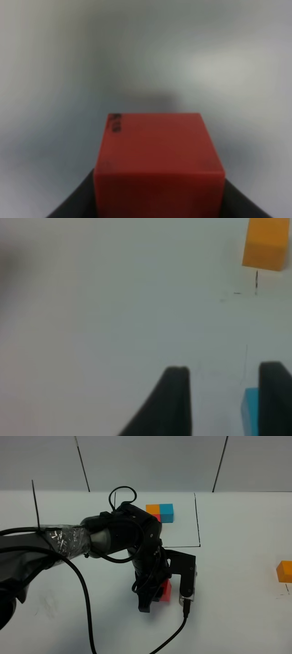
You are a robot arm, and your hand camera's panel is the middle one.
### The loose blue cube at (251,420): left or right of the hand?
Should be right.

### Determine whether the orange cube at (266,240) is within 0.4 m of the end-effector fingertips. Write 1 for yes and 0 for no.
1

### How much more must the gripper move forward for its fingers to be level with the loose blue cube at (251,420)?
161 mm in the pointing direction.

